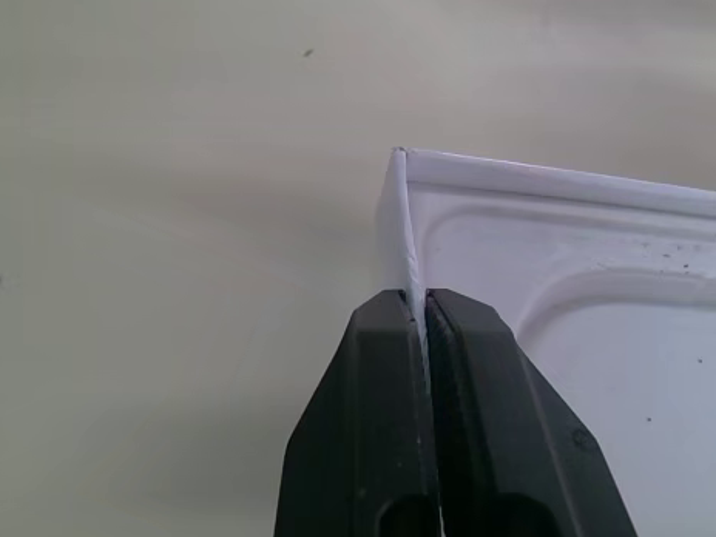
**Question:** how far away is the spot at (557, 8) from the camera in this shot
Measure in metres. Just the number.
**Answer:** 0.228

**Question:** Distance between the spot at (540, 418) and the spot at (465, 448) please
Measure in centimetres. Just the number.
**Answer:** 0.9

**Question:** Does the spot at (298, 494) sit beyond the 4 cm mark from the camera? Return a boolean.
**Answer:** true

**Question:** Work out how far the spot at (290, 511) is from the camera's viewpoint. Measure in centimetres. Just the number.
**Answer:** 6.2

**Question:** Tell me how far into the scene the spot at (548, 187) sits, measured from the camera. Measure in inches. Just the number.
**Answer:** 5.0

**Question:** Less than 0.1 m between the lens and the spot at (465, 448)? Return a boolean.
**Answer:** true

